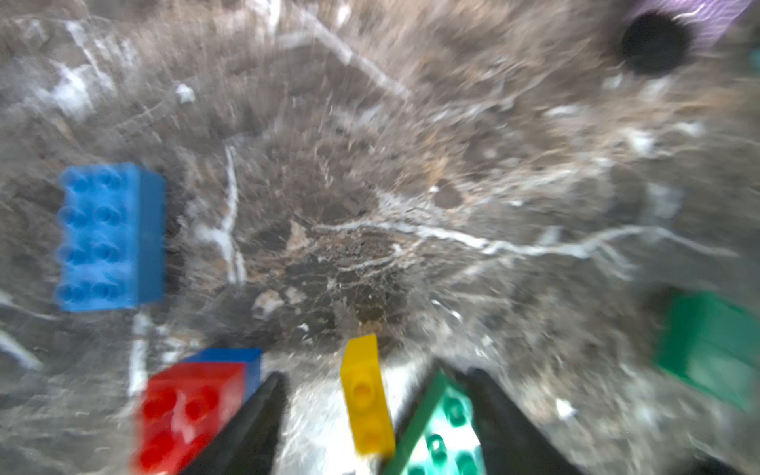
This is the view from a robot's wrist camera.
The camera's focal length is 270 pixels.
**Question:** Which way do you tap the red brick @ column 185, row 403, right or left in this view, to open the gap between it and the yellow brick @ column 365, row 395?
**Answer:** left

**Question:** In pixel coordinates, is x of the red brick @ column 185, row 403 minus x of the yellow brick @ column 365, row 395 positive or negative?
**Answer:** negative

